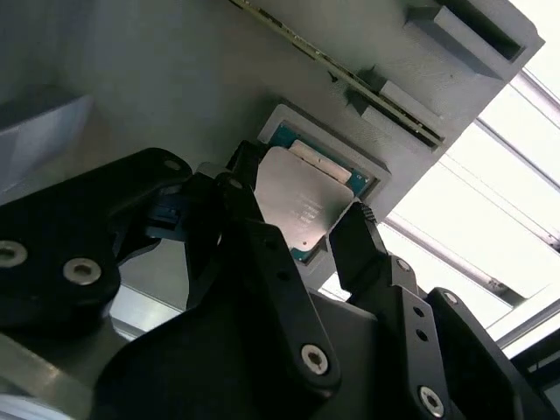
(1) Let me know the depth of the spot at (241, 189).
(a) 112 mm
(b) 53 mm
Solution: (a) 112 mm
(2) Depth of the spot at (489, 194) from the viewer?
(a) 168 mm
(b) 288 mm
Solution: (a) 168 mm
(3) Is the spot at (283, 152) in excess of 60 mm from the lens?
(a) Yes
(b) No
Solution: (a) Yes
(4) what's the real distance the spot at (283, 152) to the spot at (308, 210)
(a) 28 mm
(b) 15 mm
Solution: (a) 28 mm
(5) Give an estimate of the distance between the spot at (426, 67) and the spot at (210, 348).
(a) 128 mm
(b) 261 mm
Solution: (a) 128 mm
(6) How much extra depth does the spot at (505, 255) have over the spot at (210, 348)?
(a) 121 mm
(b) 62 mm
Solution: (a) 121 mm
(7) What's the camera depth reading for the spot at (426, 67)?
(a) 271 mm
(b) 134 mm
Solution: (b) 134 mm
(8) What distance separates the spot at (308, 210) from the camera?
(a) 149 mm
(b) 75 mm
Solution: (a) 149 mm
